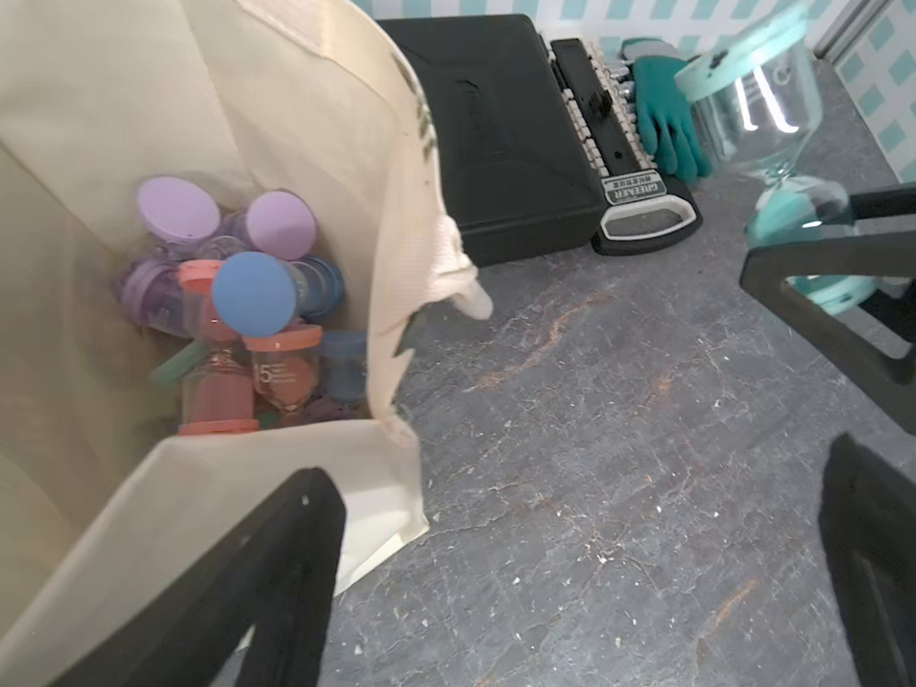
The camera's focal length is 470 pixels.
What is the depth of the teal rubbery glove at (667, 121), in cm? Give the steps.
Actual size ~ 15.0 cm
Opposite edges: (652, 55), (682, 180)
Size in the image = sqrt((682 - 652)**2 + (180 - 55)**2) = 129 px
Distance = focal length * actual size / size in the image = 470 * 15.0 / 129 = 54.7 cm
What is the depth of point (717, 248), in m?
0.553
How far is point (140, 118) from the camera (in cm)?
24.1
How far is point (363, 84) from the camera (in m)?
0.189
